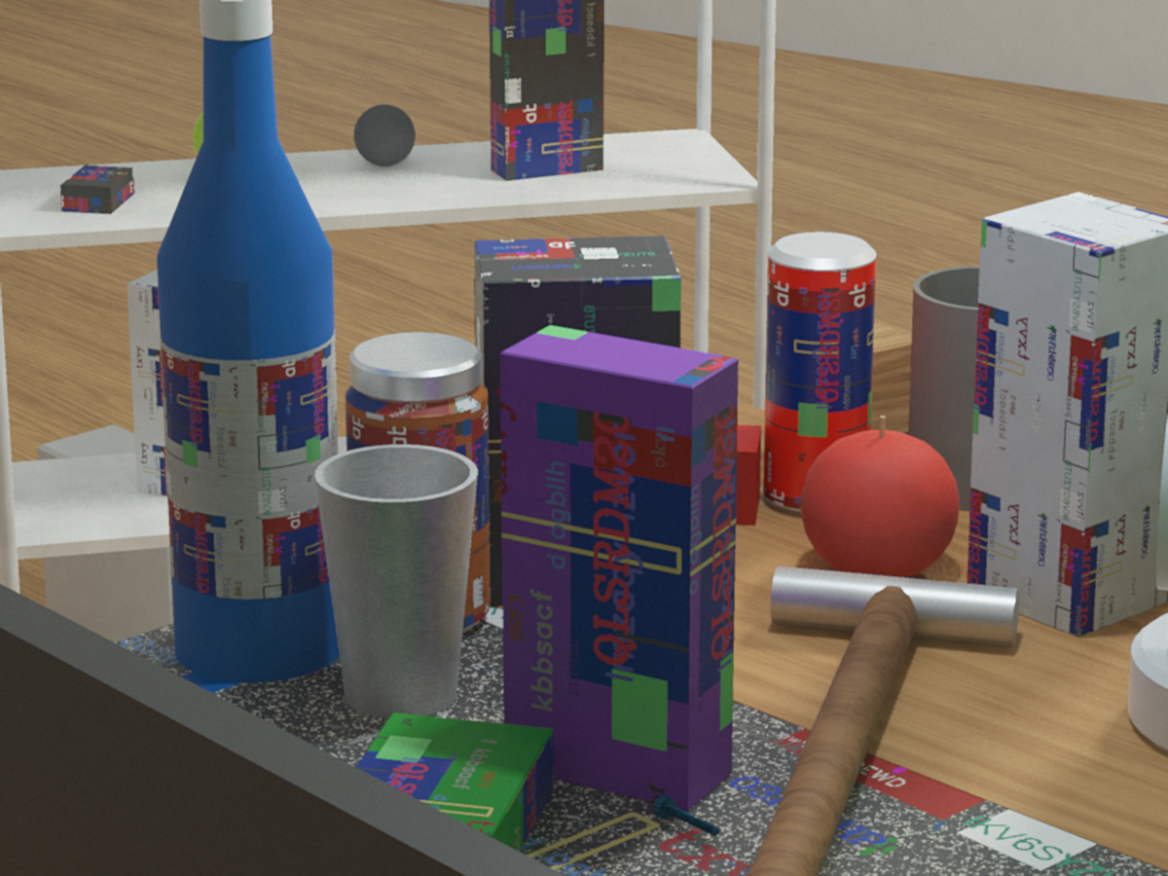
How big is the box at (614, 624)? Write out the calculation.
True size ≈ 18.8 cm
Opposite edges: (612, 791), (619, 338)
Size in pixels = √((619 − 612)² + (791 − 338)²) = 453 px
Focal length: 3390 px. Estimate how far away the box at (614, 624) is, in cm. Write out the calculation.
Depth = focal length × true size / size in pixels = 3390 × 18.8 / 453 = 140.7 cm
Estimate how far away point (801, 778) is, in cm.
134.7
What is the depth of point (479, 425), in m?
1.515
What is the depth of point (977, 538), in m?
1.575
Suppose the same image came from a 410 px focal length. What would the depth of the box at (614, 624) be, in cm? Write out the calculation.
Depth = focal length × true size / size in pixels = 410 × 18.8 / 453 = 17.0 cm
